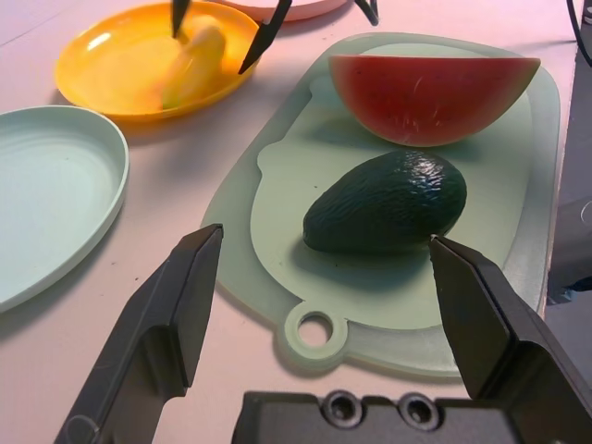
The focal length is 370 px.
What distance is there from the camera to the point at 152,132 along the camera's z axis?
309 millimetres

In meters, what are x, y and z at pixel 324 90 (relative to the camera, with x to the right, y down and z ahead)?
(0.026, -0.119, 0.324)

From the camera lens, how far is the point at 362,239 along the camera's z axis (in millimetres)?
194

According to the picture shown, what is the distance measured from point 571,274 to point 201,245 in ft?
1.336

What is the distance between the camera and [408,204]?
18.0 cm

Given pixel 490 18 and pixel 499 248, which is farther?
pixel 490 18

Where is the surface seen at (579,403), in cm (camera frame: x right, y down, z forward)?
(5.1, 3.2, 6.5)

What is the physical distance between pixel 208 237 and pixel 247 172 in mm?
165

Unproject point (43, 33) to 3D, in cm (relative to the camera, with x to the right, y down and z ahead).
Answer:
(-29.4, -22.1, 42.2)

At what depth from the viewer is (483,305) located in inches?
3.52

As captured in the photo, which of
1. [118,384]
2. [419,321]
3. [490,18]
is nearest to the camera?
[118,384]

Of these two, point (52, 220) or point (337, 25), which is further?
point (337, 25)

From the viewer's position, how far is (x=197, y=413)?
0.579 ft

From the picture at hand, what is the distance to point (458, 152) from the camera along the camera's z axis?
269 millimetres

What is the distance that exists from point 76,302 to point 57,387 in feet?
0.159

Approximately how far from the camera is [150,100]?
0.330 meters

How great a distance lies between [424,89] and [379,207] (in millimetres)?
107

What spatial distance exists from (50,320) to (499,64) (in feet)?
1.028

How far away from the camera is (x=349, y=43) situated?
1.211 feet

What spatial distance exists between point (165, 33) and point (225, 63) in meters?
0.101

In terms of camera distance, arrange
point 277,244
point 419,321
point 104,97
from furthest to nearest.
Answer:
point 104,97
point 277,244
point 419,321

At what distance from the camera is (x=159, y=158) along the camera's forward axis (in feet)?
0.948
